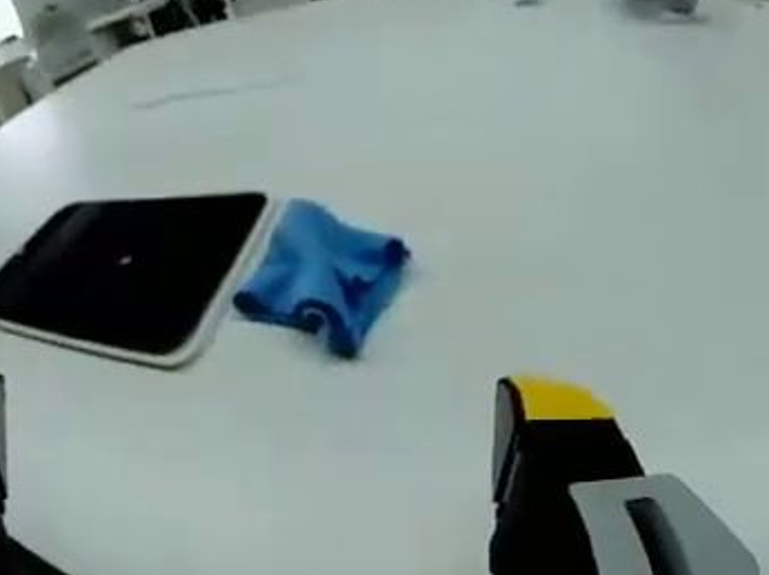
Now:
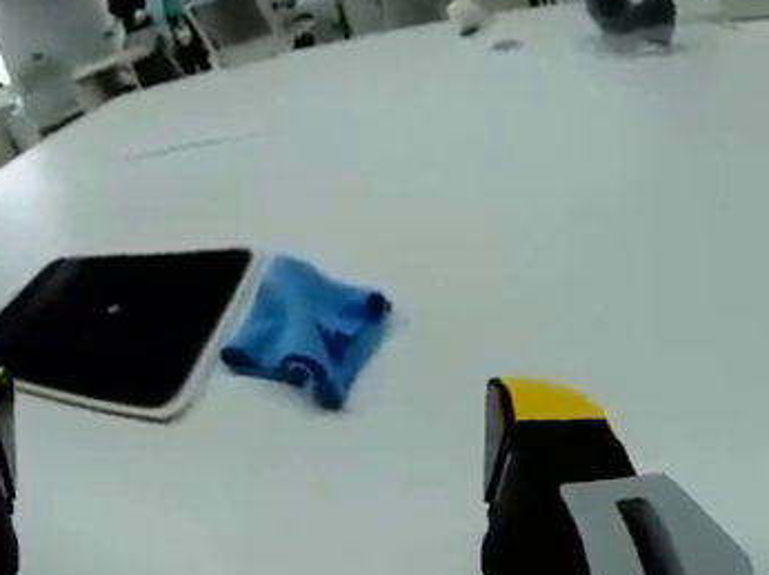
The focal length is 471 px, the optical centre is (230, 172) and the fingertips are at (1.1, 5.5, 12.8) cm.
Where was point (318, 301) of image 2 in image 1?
[336, 247]
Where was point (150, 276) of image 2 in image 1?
[162, 221]
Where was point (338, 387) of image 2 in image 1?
[354, 334]
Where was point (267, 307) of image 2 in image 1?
[282, 253]
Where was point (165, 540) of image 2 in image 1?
[171, 494]
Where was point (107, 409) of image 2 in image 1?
[116, 356]
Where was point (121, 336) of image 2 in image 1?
[131, 282]
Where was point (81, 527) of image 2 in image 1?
[83, 482]
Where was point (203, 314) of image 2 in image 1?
[215, 260]
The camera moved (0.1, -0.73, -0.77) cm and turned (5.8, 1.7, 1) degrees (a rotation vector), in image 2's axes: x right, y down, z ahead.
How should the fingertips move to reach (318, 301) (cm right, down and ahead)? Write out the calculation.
In image 1: (336, 247)
Lens distortion: small
Corrected for the turn = (336, 247) rotated by (-5.8, -1.7, -1) degrees = (325, 294)
Shift in x = 325 - 318 = 7 px, too small to triangulate
Depth by eye ≈ 26.1 cm
Right of the camera ≈ 5.1 cm
Down from the camera ≈ 7.4 cm
Offset = (right, down, depth) - fingertips = (5.1, 7.4, 26.1) - (1.1, 5.5, 12.8) = (4.0, 1.9, 13.3) cm
If I closed now, would that point be between the fingertips? no
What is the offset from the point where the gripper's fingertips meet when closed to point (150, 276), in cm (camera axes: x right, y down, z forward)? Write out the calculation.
In image 1: (162, 221)
Lens distortion: small
Corrected for the turn = (162, 221) rotated by (-5.8, -1.7, -1) degrees = (148, 272)
Shift in y = 272 - 276 = -4 px, too small to triangulate
Depth by eye ≈ 36.8 cm
Right of the camera ≈ -6.5 cm
Down from the camera ≈ 8.3 cm
Offset = (right, down, depth) - fingertips = (-6.5, 8.3, 36.8) - (1.1, 5.5, 12.8) = (-7.6, 2.8, 24.0) cm
If I closed now, would that point be between the fingertips? no
